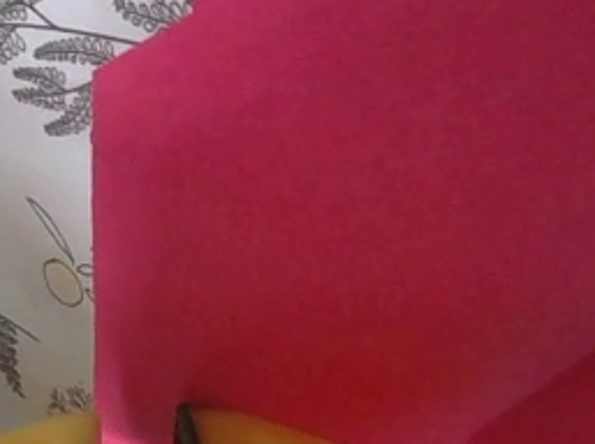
From the paper near (498, 63), how far is the surface at (524, 68)? Use m. Digits only. -> 0.002
Find the distance between the surface at (441, 137) and the camera. Use m. Digits only. -> 0.074
Depth-wise, how much farther is the surface at (8, 357) than the surface at (485, 114)? Use m. Digits only. -> 0.082
What is the depth value of the paper near (498, 63)? Use m. Digits only. -> 0.070
